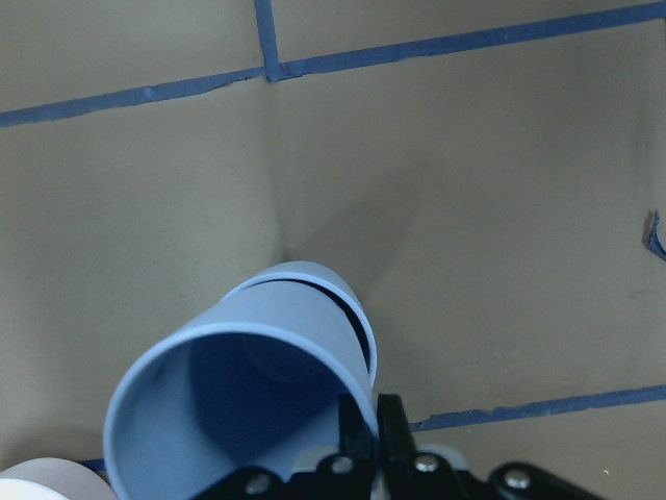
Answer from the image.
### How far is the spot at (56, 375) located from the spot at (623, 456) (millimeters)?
385 mm

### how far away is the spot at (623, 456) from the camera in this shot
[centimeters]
32.0 cm

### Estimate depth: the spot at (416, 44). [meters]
0.288 m

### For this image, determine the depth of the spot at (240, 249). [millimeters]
308 mm

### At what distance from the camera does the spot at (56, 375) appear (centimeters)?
32.3 cm

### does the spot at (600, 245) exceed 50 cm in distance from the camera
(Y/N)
N

